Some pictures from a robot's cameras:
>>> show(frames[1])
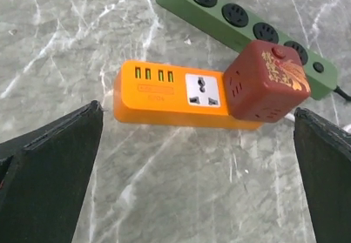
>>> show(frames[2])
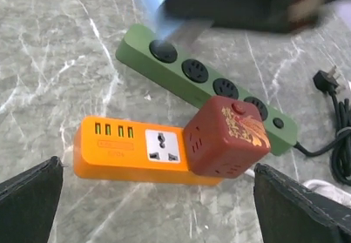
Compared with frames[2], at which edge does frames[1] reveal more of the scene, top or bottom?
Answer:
bottom
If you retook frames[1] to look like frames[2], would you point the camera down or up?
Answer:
up
